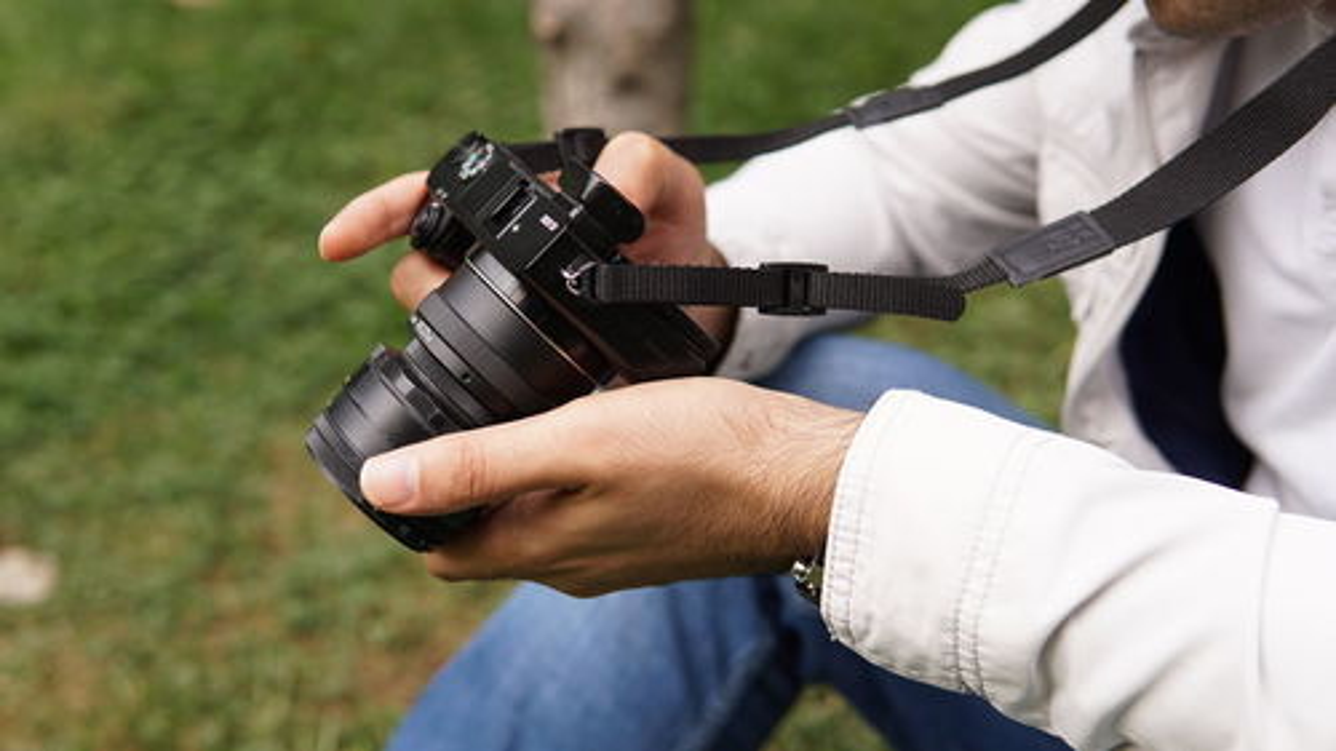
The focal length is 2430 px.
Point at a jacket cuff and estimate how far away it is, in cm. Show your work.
Location: (920, 533)
Edge pixels: (896, 672), (947, 402)
Apparent size = √((947 − 896)² + (672 − 402)²) = 275 px
Physical size ≈ 8.2 cm
Distance = focal length × physical size / apparent size = 2430 × 8.2 / 275 = 72.5 cm
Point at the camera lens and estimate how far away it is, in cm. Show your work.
Location: (452, 383)
Edge pixels: (329, 479), (551, 308)
Apparent size = √((551 − 329)² + (479 − 308)²) = 280 px
Physical size ≈ 8.9 cm
Distance = focal length × physical size / apparent size = 2430 × 8.9 / 280 = 77.2 cm
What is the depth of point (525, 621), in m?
0.919
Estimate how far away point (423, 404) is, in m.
0.766
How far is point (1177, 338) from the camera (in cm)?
89.8
